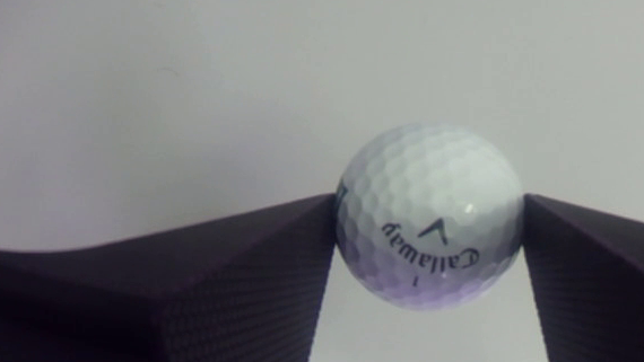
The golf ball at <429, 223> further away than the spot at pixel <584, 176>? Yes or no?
No

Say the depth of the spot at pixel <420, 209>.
Approximately 12.2 cm

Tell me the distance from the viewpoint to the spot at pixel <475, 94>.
Approximately 29.9 cm

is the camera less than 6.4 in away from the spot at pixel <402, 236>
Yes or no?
Yes

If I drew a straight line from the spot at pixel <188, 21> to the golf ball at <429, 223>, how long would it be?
Approximately 29.6 cm

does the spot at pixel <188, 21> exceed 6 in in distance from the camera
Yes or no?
Yes

